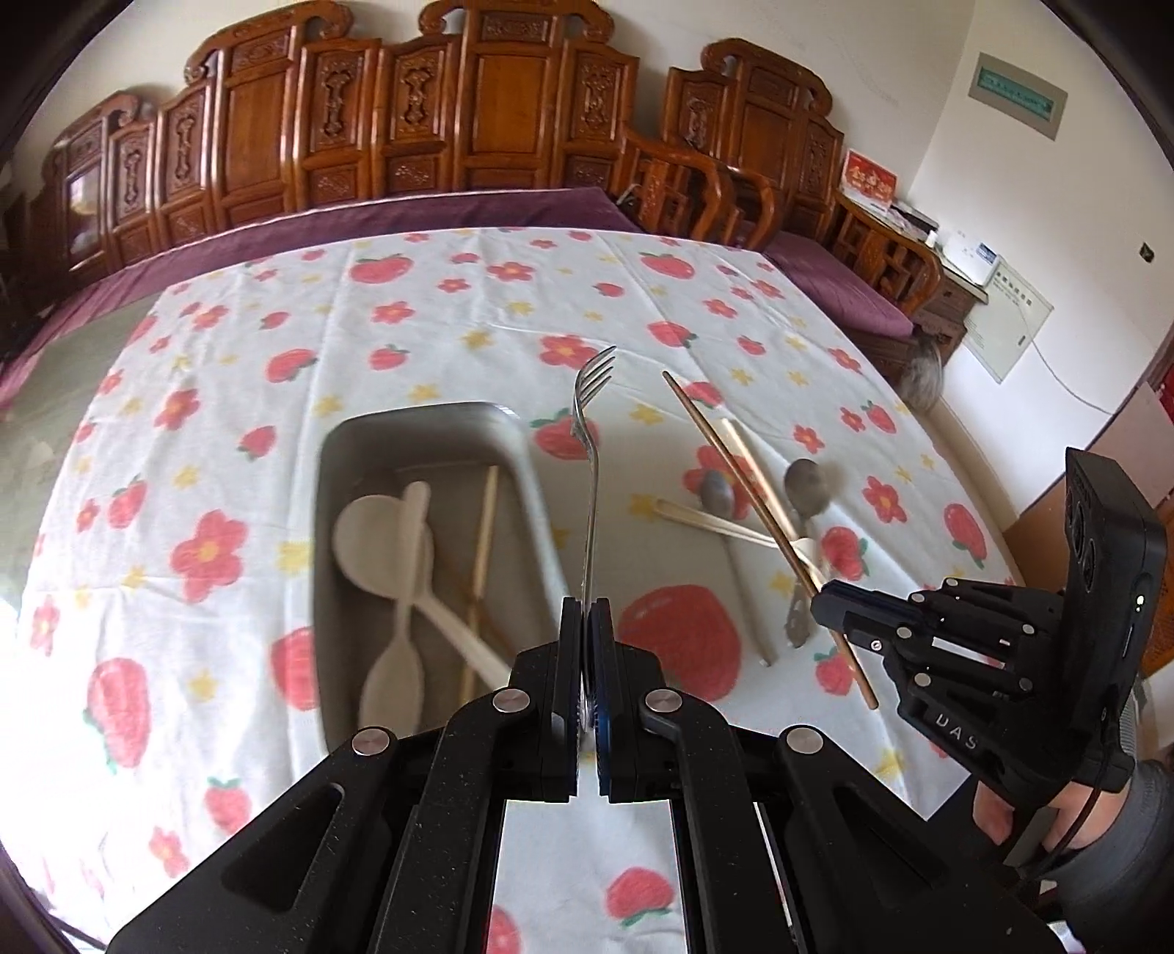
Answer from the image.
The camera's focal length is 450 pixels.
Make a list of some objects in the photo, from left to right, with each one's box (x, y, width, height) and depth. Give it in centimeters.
1. purple seat cushion: [0, 188, 639, 220], 94.8 cm
2. gray metal tray: [313, 403, 254, 346], 28.7 cm
3. white plastic spoon: [334, 495, 176, 194], 22.9 cm
4. white plastic spoon: [335, 482, 95, 256], 19.5 cm
5. carved wooden armchair: [610, 125, 132, 120], 82.5 cm
6. metal spoon: [699, 470, 78, 196], 31.4 cm
7. purple seat cushion: [765, 233, 149, 105], 90.7 cm
8. metal spoon: [784, 459, 47, 189], 33.3 cm

